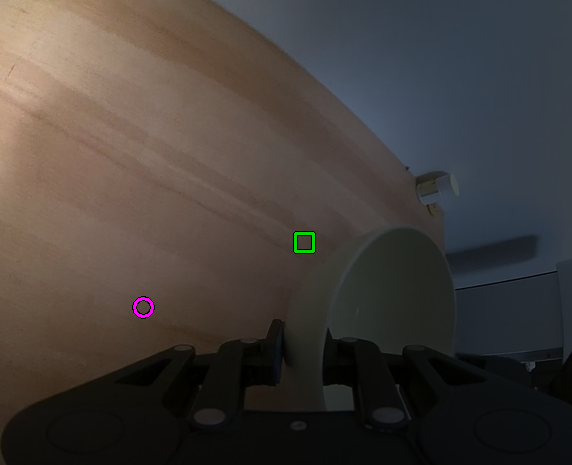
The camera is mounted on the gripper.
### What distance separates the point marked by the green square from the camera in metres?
0.303 m.

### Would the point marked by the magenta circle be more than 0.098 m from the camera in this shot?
Yep.

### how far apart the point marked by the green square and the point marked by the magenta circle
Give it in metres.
0.164 m.

